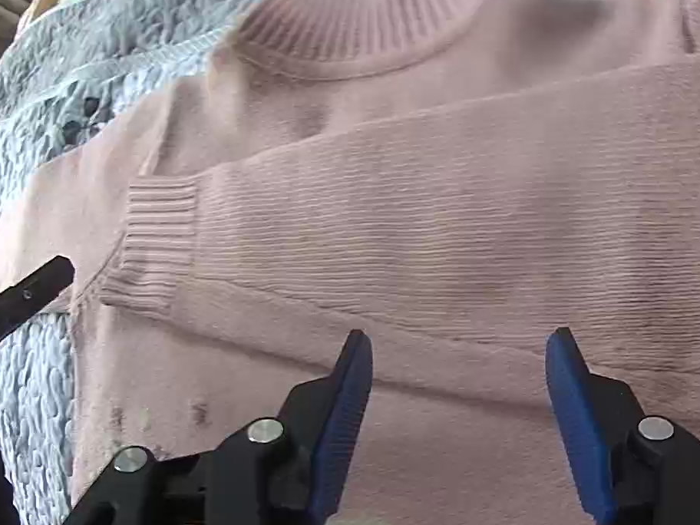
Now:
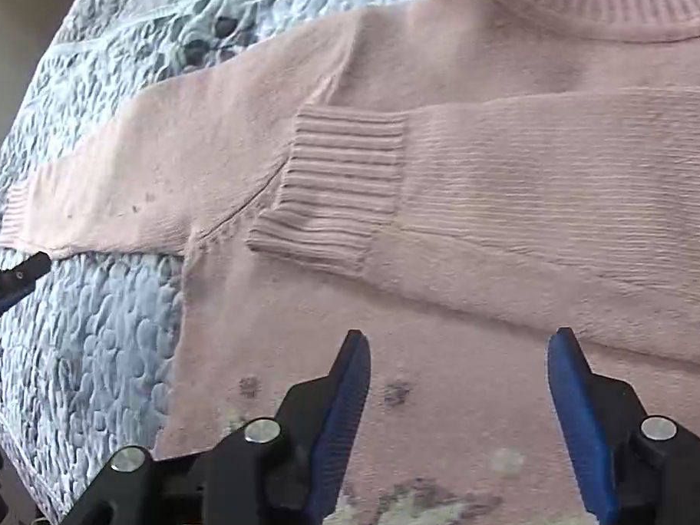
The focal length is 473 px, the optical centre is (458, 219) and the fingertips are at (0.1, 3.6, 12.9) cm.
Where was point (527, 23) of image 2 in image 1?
[280, 77]
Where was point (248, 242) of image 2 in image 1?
[101, 298]
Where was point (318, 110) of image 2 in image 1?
[143, 180]
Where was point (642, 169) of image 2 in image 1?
[361, 203]
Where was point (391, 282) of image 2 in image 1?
[188, 323]
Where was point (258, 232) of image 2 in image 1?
[107, 290]
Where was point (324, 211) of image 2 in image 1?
[150, 267]
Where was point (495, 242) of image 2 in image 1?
[253, 283]
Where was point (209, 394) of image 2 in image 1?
[95, 426]
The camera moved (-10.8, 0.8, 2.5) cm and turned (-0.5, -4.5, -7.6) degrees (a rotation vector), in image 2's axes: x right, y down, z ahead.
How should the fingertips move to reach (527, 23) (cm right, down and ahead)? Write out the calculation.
In image 1: (280, 77)
Lens distortion: too large to triangulate
Depth ≈ 23.4 cm
Right of the camera ≈ 3.7 cm
Down from the camera ≈ -10.4 cm
From the fingertips = (right, down, depth) - fingertips = (3.7, -10.4, 23.4) - (0.1, 3.6, 12.9) = (3.6, -14.0, 10.5) cm
Would the fingertips close on that exact spot? no
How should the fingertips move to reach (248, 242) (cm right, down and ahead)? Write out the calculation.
In image 1: (101, 298)
Lens distortion: too large to triangulate
Depth ≈ 24.0 cm
Right of the camera ≈ -11.5 cm
Down from the camera ≈ 1.2 cm
From the fingertips = (right, down, depth) - fingertips = (-11.5, 1.2, 24.0) - (0.1, 3.6, 12.9) = (-11.6, -2.4, 11.1) cm
Would the fingertips close on that exact spot? no
